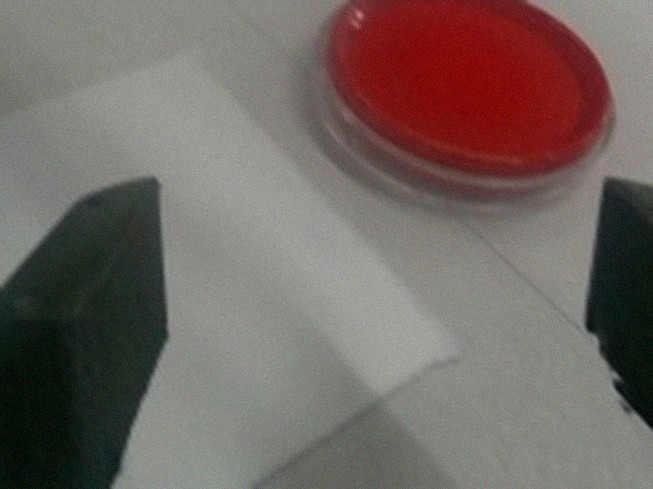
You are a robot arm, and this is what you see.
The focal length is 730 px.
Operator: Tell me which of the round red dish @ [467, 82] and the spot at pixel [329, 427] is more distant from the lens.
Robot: the round red dish @ [467, 82]
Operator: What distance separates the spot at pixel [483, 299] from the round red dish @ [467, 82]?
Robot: 6.0 cm
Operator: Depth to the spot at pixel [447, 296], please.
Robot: 16.0 cm
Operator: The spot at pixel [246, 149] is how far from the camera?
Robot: 17.7 cm
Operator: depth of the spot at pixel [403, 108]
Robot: 17.6 cm
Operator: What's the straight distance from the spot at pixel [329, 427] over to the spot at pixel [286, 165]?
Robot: 6.6 cm
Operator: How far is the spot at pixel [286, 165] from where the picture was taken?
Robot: 17.6 cm
